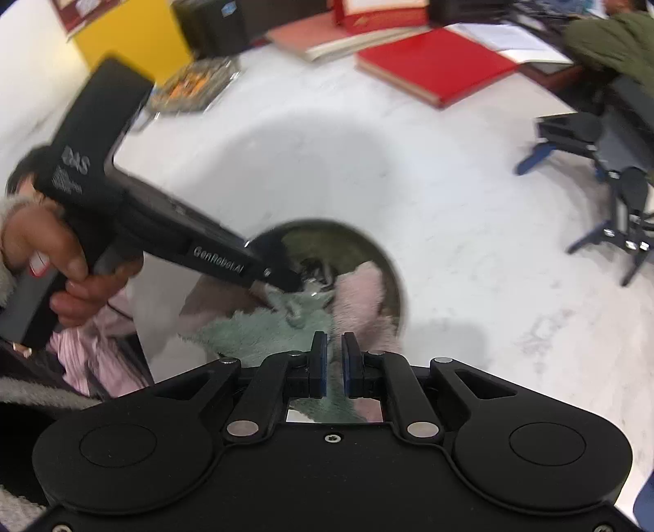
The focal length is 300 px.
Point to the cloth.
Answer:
(254, 332)

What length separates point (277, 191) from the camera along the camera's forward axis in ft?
1.028

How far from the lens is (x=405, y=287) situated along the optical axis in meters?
0.251

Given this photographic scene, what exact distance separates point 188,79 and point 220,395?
56.1 cm

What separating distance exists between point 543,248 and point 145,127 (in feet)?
1.994

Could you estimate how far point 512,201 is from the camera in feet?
0.907

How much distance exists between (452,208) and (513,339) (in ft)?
0.446

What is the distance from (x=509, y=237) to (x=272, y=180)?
0.253 m

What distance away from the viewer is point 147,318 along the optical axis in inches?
10.37

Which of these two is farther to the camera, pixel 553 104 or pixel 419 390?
pixel 553 104

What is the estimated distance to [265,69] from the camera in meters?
0.451

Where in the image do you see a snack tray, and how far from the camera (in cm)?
(196, 82), 42.0 cm

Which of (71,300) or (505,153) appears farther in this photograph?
(505,153)

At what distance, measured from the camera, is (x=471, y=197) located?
0.283 meters

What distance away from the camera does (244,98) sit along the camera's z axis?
16.21 inches

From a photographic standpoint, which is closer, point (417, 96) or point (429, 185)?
point (429, 185)

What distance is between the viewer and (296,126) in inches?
14.20

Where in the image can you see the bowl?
[392,266]

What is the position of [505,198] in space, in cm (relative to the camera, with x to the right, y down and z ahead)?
(18.4, -7.2, 27.9)

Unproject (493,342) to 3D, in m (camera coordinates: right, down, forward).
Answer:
(0.132, 0.062, 0.220)
